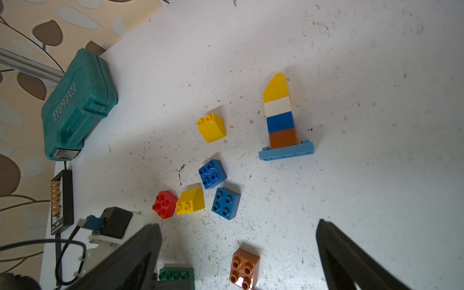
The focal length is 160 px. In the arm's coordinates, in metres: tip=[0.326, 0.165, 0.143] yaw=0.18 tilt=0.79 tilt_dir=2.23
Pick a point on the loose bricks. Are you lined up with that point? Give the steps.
Loose bricks: at (226, 203)
Spot straight below the gripper: (280, 205)
Error right in the image ≈ -0.069 m
Error up in the image ≈ -0.001 m
Image right, in the arm's axes = (cos(yaw), sin(yaw)) = (cos(0.18), sin(0.18)) = (0.984, 0.179)
Image up, in the arm's axes = (-sin(yaw), cos(yaw)) = (-0.179, 0.984)
Move = error right × image right + error up × image up = -0.069 × (0.984, 0.179) + (-0.001) × (-0.179, 0.984) = (-0.068, -0.013) m
Target = tip + move = (0.326, 0.165) + (-0.068, -0.013) = (0.258, 0.152) m
Length of the move = √((-0.068)² + (-0.013)²) = 0.069 m
Lined up (within 0.02 m)? 0.069 ≥ 0.02, so no
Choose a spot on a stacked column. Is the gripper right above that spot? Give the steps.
Stacked column: at (280, 120)
Spot straight below the gripper: (280, 205)
Error right in the image ≈ 0.012 m
Error up in the image ≈ 0.096 m
Image right, in the arm's axes = (cos(yaw), sin(yaw)) = (cos(0.18), sin(0.18)) = (0.984, 0.179)
Image up, in the arm's axes = (-sin(yaw), cos(yaw)) = (-0.179, 0.984)
Move = error right × image right + error up × image up = 0.012 × (0.984, 0.179) + 0.096 × (-0.179, 0.984) = (-0.005, 0.097) m
Target = tip + move = (0.326, 0.165) + (-0.005, 0.097) = (0.321, 0.262) m
Length of the move = √((-0.005)² + 0.097²) = 0.097 m
Lined up (within 0.02 m)? 0.097 ≥ 0.02, so no
